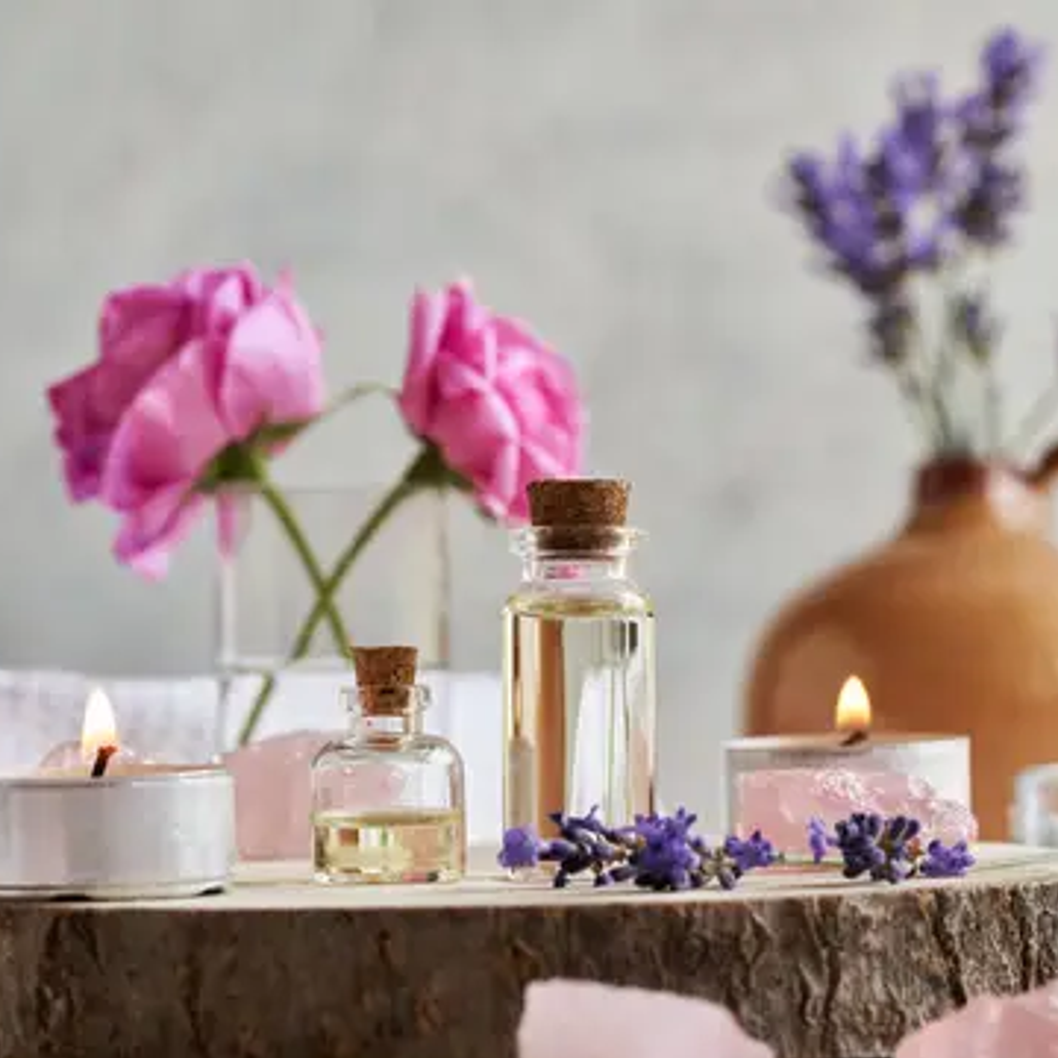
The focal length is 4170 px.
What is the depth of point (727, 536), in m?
1.037
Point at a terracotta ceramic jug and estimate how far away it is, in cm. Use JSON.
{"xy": [997, 633], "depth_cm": 85.1}
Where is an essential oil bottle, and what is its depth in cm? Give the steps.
Location: (577, 662)
Endpoints: (577, 480), (577, 812)
Apparent span = 812 - 480 = 332 px
Actual span ≈ 4.7 cm
Depth = focal length · actual span / apparent span = 4170 · 4.7 / 332 = 59.0 cm
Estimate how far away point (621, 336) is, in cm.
103.2
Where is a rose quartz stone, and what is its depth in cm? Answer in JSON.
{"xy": [1053, 1038], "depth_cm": 53.8}
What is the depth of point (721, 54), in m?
1.049
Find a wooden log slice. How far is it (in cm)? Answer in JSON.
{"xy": [433, 965], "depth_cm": 53.7}
